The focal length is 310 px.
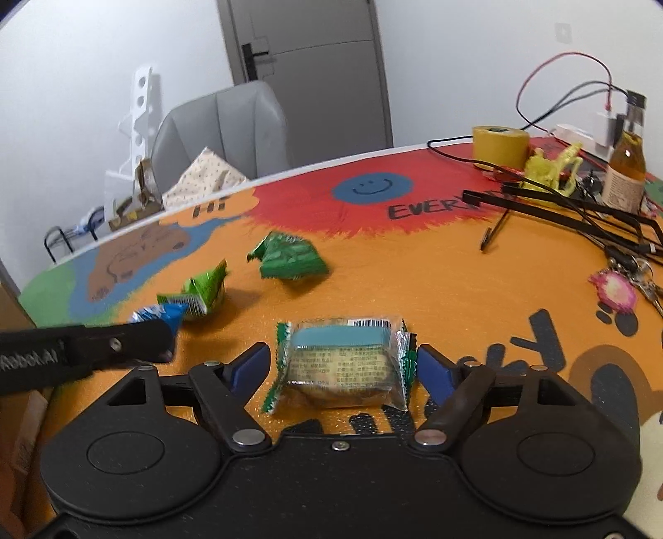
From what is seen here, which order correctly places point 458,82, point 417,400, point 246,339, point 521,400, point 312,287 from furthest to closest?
point 458,82 → point 312,287 → point 246,339 → point 417,400 → point 521,400

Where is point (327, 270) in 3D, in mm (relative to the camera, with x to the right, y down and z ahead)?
(-10, -2, 236)

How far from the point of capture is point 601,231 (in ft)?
0.67

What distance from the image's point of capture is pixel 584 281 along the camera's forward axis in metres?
0.18

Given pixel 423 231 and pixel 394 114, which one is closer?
pixel 423 231

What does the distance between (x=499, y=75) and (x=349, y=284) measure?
933mm

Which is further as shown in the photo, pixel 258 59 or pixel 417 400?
pixel 258 59

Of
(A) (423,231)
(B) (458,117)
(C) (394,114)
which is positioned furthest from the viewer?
(C) (394,114)

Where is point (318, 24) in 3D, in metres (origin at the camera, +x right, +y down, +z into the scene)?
(-0.127, -1.437, 1.358)

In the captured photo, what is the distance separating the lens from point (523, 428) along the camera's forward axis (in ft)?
0.18

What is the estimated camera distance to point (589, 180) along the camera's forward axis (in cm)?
27.1

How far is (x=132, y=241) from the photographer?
0.37 meters

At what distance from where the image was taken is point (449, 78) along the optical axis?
39.22 inches

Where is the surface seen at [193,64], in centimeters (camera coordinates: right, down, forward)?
(-84.1, -119.6, 133.2)

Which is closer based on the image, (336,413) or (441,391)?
(441,391)

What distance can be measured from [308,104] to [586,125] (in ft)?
5.10

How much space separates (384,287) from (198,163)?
2.906ft

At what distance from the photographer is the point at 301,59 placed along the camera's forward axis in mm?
1477

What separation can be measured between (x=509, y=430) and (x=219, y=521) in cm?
5.9

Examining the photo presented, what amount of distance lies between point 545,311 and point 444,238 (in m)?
0.11

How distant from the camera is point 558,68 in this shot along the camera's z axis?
1.616ft

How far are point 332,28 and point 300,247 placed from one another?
1.82 meters

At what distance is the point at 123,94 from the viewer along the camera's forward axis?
1285 mm
